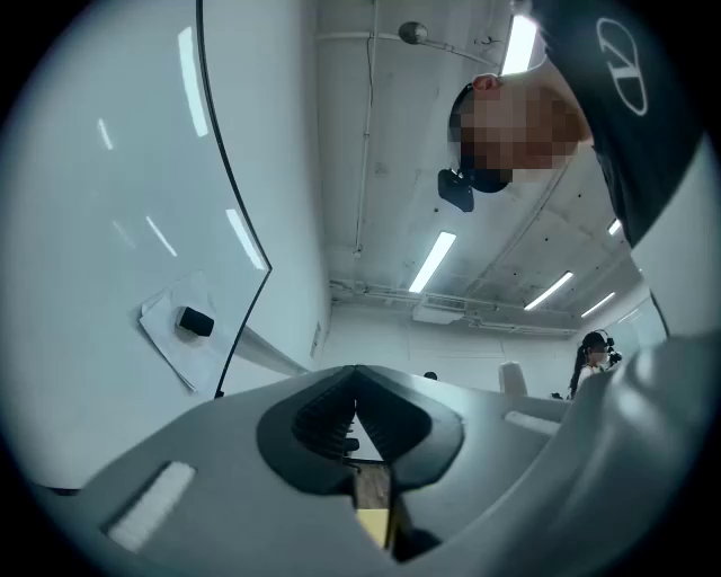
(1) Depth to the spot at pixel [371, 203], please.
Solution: about 85.0 inches
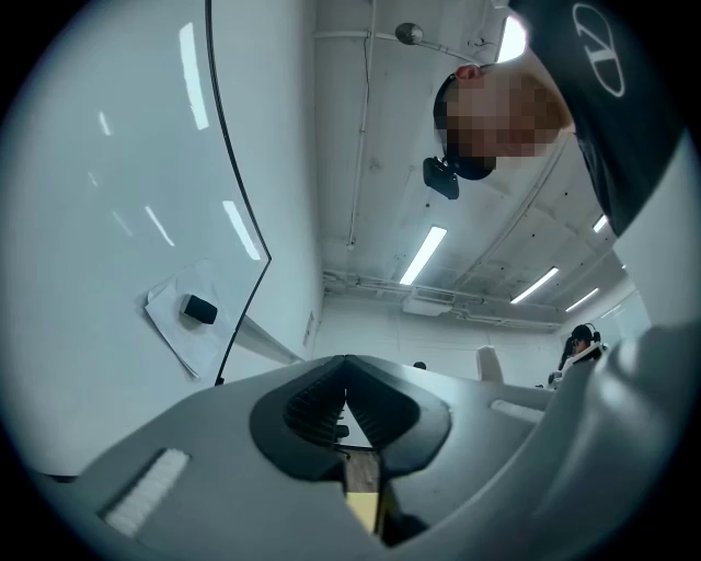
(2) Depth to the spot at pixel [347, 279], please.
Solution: about 130.3 inches
